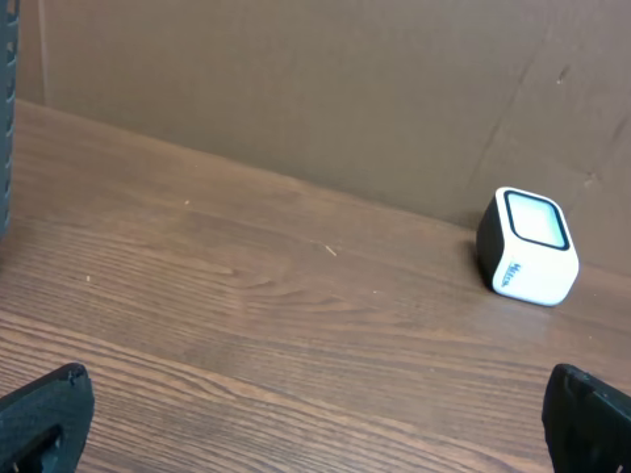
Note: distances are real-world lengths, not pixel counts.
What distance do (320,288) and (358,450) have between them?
0.166 metres

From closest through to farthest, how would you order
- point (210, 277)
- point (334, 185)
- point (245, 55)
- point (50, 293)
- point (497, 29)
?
point (50, 293) → point (210, 277) → point (497, 29) → point (245, 55) → point (334, 185)

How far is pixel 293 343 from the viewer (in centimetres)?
34.0

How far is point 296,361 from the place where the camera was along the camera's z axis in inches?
12.76

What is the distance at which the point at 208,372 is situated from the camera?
0.295 m

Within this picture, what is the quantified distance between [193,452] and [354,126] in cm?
46.3

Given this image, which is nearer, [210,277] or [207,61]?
[210,277]

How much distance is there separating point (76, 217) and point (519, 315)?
1.530 ft

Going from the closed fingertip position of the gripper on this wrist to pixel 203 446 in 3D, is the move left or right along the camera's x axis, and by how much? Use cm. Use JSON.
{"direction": "left", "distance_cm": 6.5}

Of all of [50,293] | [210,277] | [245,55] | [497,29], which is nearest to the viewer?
[50,293]

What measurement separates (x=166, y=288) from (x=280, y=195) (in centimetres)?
24.4

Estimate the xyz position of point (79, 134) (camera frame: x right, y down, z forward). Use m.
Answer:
(-0.316, -0.137, 0.567)

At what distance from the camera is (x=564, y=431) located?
0.260ft

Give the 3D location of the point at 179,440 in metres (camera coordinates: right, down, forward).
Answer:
(-0.080, 0.121, 0.249)

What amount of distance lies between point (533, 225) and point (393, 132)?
21.7cm

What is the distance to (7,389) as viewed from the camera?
0.813ft

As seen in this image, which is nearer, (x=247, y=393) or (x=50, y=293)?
(x=247, y=393)

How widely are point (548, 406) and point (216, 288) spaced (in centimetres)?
31.7

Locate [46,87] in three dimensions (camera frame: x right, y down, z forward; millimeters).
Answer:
(-409, -227, 641)

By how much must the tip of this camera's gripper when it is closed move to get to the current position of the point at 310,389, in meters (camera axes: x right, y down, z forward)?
(-0.002, 0.076, 0.211)

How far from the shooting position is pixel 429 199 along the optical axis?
0.627 meters

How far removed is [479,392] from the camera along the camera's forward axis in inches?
13.65

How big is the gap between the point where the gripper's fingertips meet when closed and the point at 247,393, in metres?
0.212

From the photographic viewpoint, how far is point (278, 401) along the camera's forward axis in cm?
29.0

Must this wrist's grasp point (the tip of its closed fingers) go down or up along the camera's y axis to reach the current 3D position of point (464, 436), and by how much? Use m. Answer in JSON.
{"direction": "down", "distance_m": 0.109}

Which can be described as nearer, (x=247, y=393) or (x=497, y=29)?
(x=247, y=393)

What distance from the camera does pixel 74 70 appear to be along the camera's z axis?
62.1 cm
